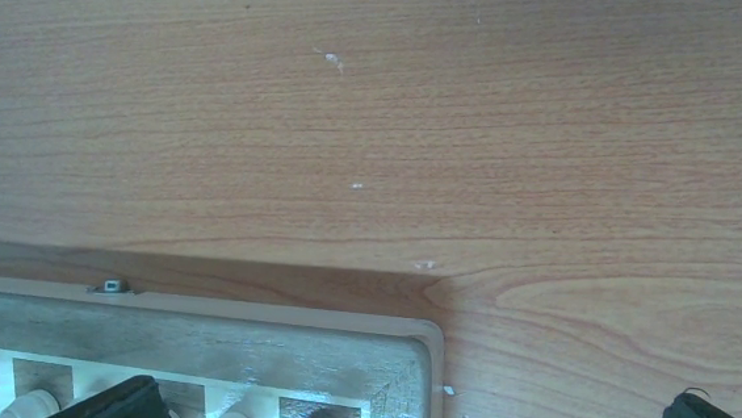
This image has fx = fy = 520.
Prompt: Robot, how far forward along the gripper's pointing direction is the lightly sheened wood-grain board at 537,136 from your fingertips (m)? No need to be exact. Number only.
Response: 0.10

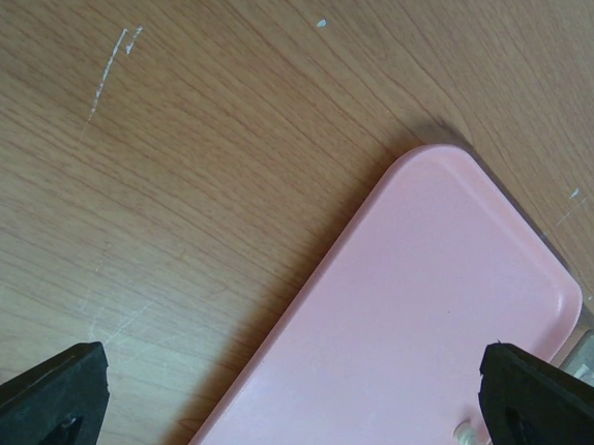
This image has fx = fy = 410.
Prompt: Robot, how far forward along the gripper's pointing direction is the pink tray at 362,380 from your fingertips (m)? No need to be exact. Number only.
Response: 0.11

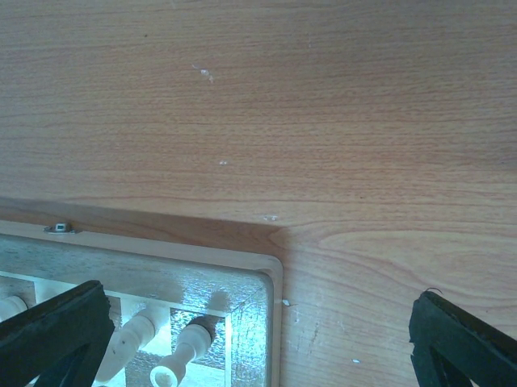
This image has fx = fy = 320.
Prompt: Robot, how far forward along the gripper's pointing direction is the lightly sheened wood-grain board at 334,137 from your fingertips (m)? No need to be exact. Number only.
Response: 0.08

